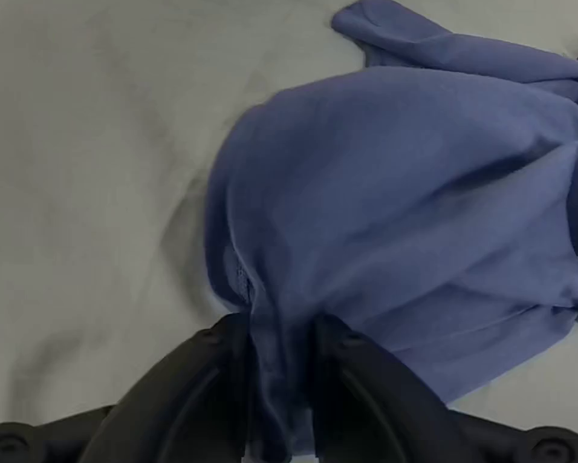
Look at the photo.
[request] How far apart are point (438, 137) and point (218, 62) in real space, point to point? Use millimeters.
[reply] They're about 108 mm apart.
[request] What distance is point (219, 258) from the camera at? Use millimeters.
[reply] I'd estimate 120 mm.
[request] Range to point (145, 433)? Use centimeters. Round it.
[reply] About 6 cm.
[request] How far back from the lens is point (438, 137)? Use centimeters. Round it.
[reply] Depth: 12 cm.
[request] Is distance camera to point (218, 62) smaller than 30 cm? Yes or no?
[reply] Yes.
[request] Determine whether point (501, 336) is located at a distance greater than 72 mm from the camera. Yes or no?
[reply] Yes.
